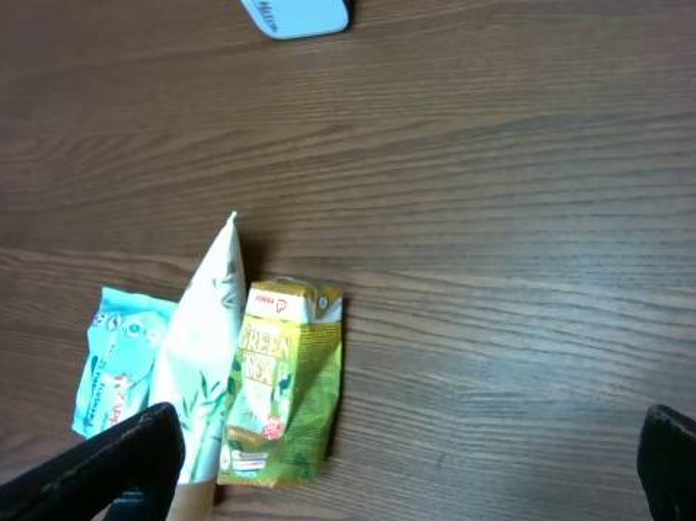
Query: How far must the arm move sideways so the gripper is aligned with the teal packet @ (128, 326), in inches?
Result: 8.6 in left, roughly.
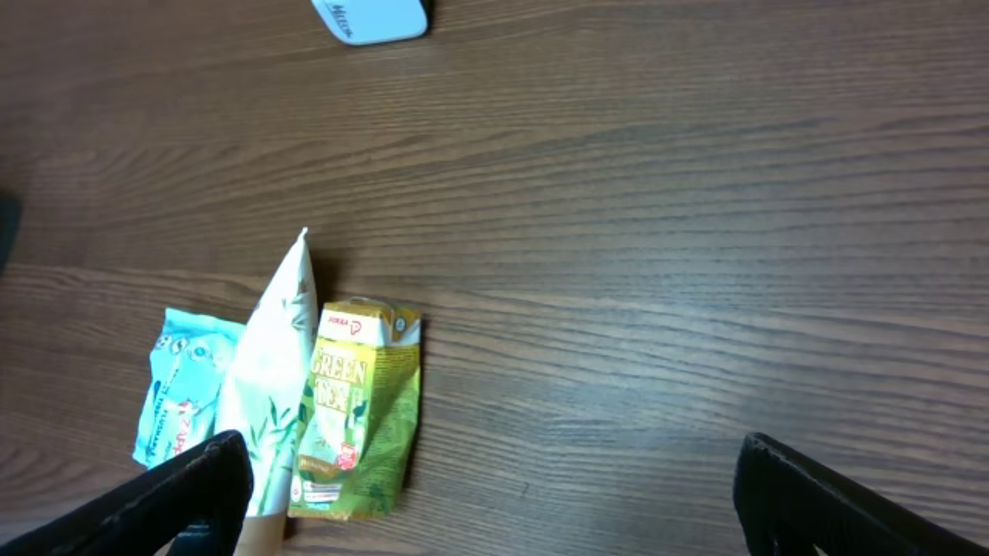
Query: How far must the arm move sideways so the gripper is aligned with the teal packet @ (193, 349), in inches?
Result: 8.6 in left, roughly.
